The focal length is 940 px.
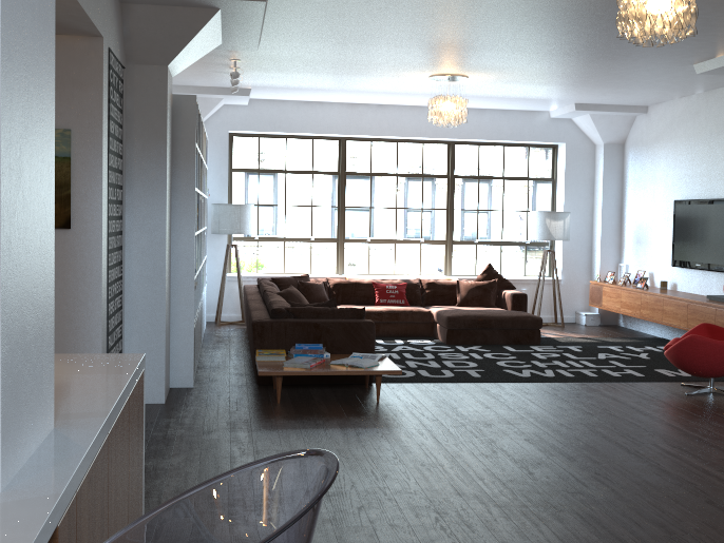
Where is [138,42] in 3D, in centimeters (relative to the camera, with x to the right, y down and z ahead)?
(-162, -166, 683)

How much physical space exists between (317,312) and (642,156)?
6.20m

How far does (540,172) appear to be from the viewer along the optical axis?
13536 mm

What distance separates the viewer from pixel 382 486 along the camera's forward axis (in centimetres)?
504

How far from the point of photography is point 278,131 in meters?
12.6

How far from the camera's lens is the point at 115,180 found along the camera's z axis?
6.34 m

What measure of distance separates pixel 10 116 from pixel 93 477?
960 millimetres

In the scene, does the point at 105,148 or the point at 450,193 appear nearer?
the point at 105,148

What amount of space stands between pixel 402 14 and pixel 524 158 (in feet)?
22.1

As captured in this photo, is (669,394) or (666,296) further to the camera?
(666,296)

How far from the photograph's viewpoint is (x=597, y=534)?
4.32 m

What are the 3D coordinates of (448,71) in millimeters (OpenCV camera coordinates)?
(900, -2096, 9753)

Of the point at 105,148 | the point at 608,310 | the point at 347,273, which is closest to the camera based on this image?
the point at 105,148

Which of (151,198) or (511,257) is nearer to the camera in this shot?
(151,198)

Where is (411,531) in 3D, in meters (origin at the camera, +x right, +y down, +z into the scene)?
(0.23, 1.20, 4.32)

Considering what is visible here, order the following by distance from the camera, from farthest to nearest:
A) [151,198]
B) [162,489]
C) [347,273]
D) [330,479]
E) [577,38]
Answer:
[347,273], [577,38], [151,198], [162,489], [330,479]

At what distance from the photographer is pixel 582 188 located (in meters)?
13.2

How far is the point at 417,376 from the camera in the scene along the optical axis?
8493 mm

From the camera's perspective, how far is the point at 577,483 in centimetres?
515

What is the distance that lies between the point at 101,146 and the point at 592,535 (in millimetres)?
3608

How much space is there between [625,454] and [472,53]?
4317 millimetres

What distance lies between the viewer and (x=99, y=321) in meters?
5.80

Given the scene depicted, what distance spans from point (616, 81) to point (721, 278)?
98.2 inches
